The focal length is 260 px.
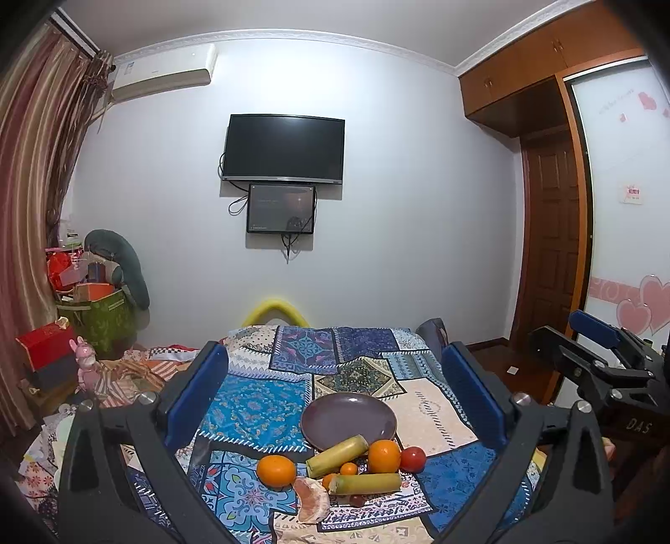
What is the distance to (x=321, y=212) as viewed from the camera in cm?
155.7

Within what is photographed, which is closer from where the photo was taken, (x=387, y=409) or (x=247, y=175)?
(x=387, y=409)

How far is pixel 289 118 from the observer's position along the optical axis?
1.370 m

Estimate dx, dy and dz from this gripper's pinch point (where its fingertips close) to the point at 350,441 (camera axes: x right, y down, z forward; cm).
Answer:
(2.5, 25.0, 22.8)

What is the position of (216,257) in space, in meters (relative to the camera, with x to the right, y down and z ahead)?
(-0.731, -0.080, 1.456)

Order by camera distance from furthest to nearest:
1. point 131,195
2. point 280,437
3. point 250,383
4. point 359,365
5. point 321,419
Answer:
point 131,195, point 359,365, point 250,383, point 321,419, point 280,437

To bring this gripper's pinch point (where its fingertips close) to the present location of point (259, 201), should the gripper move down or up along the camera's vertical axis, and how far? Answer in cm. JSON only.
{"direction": "up", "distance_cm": 43.0}

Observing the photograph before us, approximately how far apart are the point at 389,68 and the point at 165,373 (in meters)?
2.325

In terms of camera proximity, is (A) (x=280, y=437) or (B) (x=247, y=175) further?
(B) (x=247, y=175)

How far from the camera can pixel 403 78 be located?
1.528 m

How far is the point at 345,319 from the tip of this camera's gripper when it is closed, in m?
1.585

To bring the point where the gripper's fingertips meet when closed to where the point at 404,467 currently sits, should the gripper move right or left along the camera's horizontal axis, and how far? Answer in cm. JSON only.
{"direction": "right", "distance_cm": 11.7}

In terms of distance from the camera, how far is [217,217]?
142.8 cm

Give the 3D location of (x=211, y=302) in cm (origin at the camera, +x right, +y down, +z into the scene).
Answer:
(-78.2, 20.2, 148.1)

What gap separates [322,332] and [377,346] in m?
0.215

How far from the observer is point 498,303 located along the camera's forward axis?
1.993m

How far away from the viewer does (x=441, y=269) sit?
5.885 feet

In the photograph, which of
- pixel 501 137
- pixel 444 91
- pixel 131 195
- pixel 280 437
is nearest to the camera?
pixel 280 437

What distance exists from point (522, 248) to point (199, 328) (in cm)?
269.0

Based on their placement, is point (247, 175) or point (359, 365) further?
point (247, 175)

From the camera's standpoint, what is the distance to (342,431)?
1.449 ft

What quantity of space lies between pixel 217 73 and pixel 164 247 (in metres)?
1.264

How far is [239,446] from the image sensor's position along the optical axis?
0.359m

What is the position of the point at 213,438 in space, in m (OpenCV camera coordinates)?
(-0.225, 0.311, 0.360)

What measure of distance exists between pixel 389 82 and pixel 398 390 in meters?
1.951

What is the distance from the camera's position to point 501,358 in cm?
179.9

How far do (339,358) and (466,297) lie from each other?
1.527 meters
